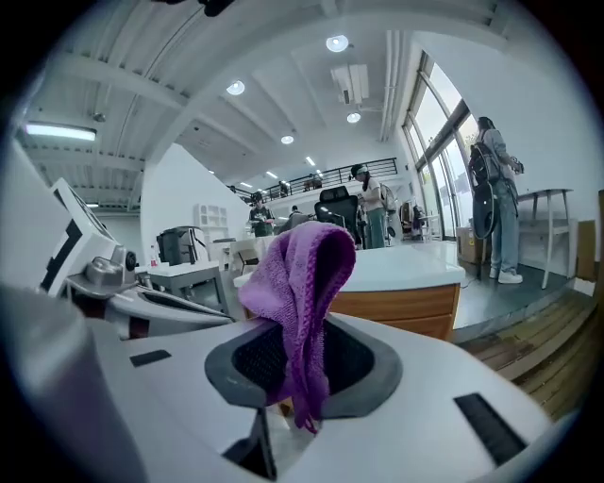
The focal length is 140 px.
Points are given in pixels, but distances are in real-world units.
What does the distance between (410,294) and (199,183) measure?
4.713 metres

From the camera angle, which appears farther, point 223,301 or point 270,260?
point 223,301

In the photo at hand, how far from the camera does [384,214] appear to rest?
1578 mm

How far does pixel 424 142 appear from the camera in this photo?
294.3 centimetres

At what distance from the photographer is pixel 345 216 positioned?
1.511 metres

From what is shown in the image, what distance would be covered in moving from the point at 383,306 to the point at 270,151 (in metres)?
6.866

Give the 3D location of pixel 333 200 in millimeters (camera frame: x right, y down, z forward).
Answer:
(335, -494, 1621)

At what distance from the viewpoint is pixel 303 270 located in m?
0.087

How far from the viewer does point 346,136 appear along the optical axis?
508.1 centimetres

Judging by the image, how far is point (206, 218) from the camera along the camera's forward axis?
132.77 inches

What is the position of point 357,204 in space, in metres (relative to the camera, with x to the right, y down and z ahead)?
(0.563, -0.414, 1.464)

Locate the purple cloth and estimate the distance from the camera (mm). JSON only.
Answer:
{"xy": [300, 295], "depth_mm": 85}

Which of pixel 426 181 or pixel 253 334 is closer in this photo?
pixel 253 334

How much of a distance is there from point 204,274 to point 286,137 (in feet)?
20.114

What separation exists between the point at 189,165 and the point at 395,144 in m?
7.067

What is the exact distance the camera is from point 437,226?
124.99 inches

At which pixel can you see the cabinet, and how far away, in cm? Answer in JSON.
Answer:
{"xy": [401, 307], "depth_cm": 25.9}

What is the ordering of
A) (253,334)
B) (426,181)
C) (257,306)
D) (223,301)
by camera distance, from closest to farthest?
1. (253,334)
2. (257,306)
3. (223,301)
4. (426,181)

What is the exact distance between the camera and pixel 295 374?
8.1cm
